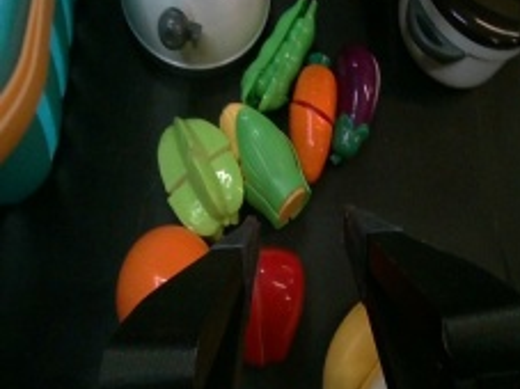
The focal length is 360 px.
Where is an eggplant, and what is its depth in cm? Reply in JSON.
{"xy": [356, 92], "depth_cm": 27.8}
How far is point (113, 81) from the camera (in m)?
0.275
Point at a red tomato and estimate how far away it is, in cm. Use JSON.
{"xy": [276, 303], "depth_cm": 20.7}
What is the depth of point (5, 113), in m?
0.135
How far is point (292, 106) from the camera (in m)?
0.270
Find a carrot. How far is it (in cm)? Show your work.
Pixel: (314, 101)
Endpoints: (289, 124), (333, 124)
Apparent span = 333 − 289 = 44 px
Physical span ≈ 3.2 cm
Depth = focal length × physical span / apparent span = 360 × 3.2 / 44 = 26.2 cm
